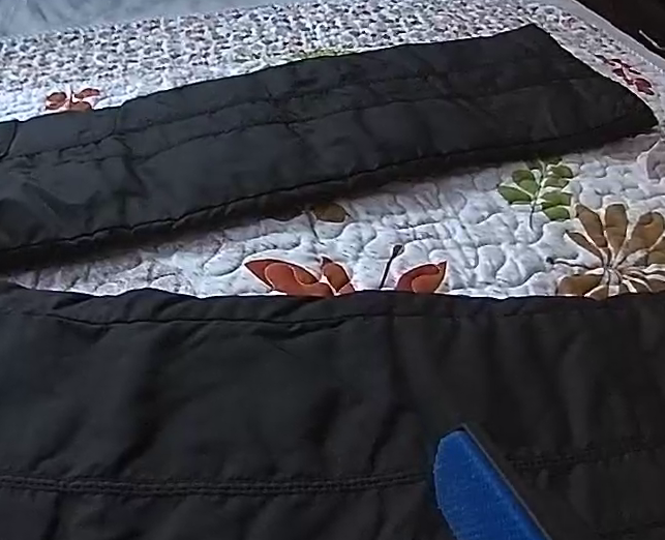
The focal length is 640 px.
1. Which is farther away in this picture, the point at [490, 490] or the point at [538, 147]?
The point at [538, 147]
2. What's the depth of the point at [299, 200] in this frame, in inches? Roughly is fine.
12 inches
3. Range to the point at [522, 516], in inches? Roughly is fine.
3 inches
4. Based on this photo, what's the distance between the point at [299, 200] and the point at [522, 516], in inches? Roughly is fine.
10 inches
5. What's the distance between the point at [490, 490] and the point at [538, 147], in inches? Roughly is fine.
12 inches
